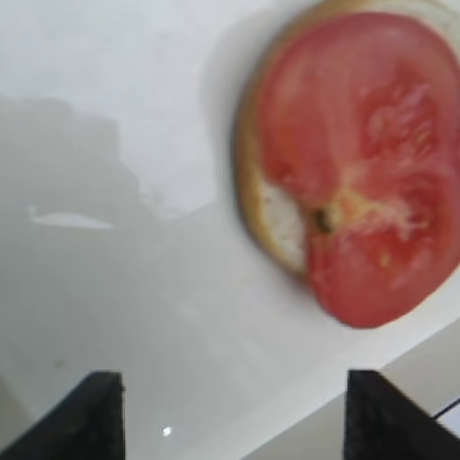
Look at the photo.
Q1. Say the depth of the tomato slice at (364, 113).
A1. Approximately 16cm

Q2. what's the side-to-side gap from the fingers to the tomato slice at (364, 113)
A2. Right: 3cm

Q3. For pointing straight at the tomato slice at (364, 113), is the needed shift up or down in the camera frame?
A3. Up

